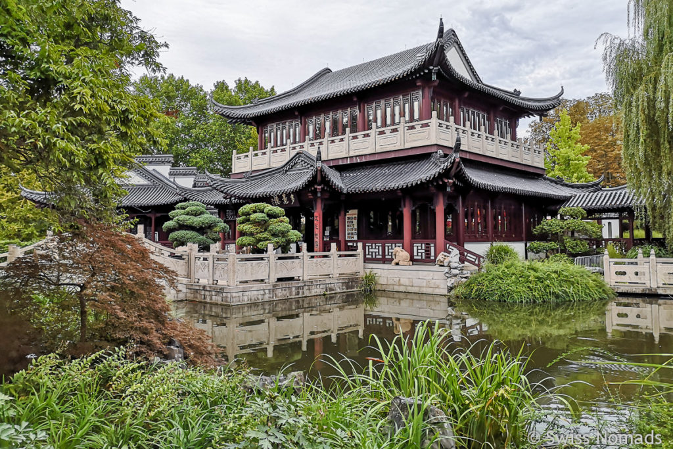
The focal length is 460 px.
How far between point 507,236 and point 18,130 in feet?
53.8

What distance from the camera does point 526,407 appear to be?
10.3ft

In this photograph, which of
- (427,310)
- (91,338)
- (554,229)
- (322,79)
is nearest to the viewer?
(91,338)

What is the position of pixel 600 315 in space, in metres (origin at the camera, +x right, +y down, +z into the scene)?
(5.50, 1.89, 9.53)

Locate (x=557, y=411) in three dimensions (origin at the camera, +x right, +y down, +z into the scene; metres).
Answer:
(1.91, 1.62, 3.96)

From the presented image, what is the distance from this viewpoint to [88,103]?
3635 mm

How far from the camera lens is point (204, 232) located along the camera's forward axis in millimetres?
17547

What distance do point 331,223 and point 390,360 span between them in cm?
1383

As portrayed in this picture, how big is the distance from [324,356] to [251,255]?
541cm

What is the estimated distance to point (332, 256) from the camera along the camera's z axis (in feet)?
42.7

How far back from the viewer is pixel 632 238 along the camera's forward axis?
16.2 meters

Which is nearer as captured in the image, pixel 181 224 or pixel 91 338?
pixel 91 338

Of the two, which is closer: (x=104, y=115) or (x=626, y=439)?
(x=626, y=439)

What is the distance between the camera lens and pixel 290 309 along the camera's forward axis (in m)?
10.8

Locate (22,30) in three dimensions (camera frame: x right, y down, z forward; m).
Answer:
(-2.35, -1.45, 3.42)

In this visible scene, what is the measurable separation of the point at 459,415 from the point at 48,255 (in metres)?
3.94

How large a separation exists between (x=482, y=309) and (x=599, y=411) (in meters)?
6.30

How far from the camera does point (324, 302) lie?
11.7 metres

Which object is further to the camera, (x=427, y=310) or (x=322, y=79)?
(x=322, y=79)

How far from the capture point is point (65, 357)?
3.98 meters

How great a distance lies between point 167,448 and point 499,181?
1498 cm

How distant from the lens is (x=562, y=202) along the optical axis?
726 inches

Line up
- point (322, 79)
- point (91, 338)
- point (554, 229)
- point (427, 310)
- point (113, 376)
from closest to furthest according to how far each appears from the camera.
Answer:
point (113, 376) → point (91, 338) → point (427, 310) → point (554, 229) → point (322, 79)
